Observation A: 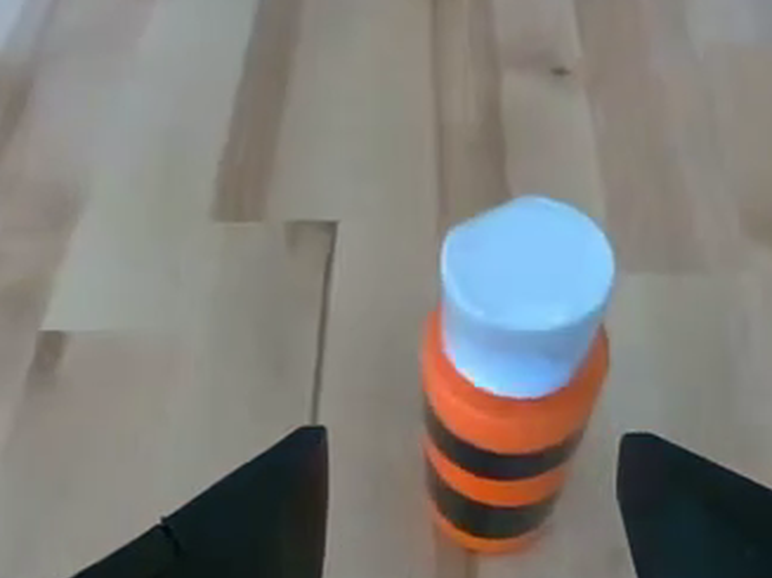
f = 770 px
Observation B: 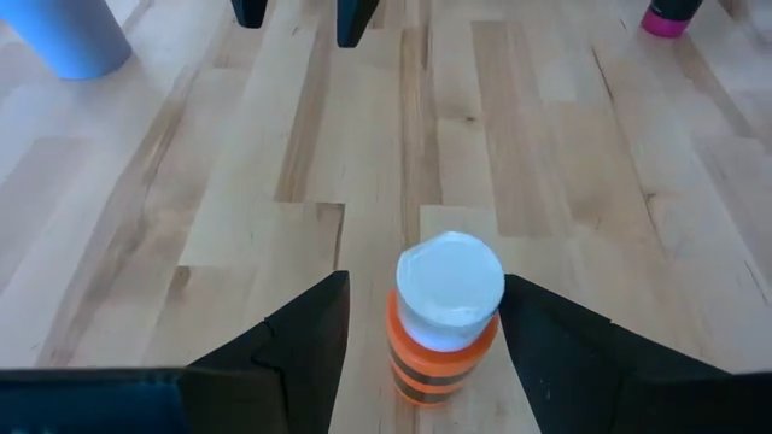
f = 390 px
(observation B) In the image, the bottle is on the right.
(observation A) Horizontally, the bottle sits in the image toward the right.
